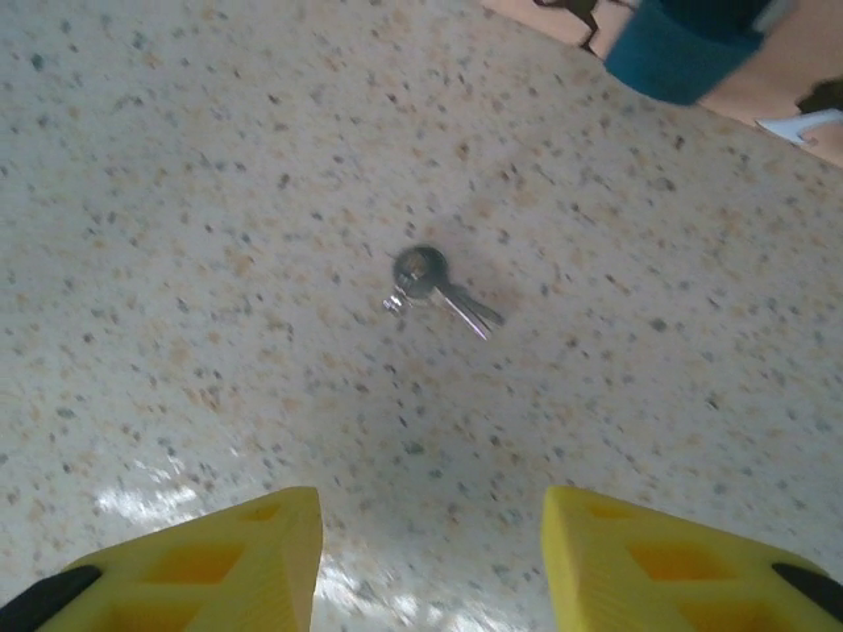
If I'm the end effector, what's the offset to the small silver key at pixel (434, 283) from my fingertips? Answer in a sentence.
To land the fingertips on the small silver key at pixel (434, 283), translate the gripper 0 centimetres right, 2 centimetres up and 6 centimetres forward.
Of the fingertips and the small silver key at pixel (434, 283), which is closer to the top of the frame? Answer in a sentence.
The small silver key at pixel (434, 283) is nearer the top of the frame than the fingertips.
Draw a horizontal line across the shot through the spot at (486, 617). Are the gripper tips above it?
Yes.
